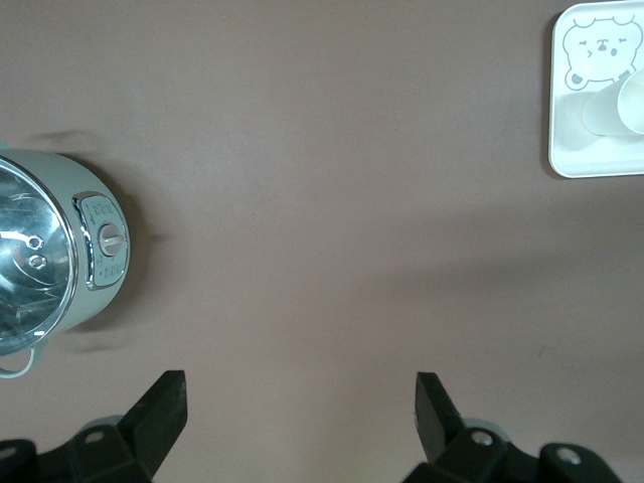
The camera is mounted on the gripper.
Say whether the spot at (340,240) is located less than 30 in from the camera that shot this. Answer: Yes.
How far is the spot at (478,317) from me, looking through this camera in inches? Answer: 22.5 in.
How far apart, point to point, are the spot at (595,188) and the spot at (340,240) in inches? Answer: 14.3 in.
